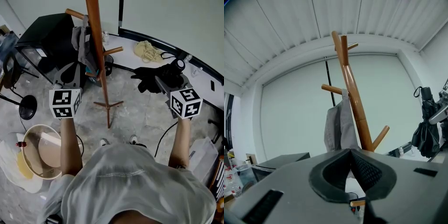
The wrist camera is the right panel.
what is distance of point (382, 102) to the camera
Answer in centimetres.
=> 98.9 centimetres
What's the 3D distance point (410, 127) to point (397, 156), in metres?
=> 0.564 metres
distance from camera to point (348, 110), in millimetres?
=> 151 millimetres
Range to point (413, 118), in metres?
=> 0.841 metres
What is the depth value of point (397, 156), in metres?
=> 0.772 metres
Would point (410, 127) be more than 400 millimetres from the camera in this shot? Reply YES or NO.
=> YES
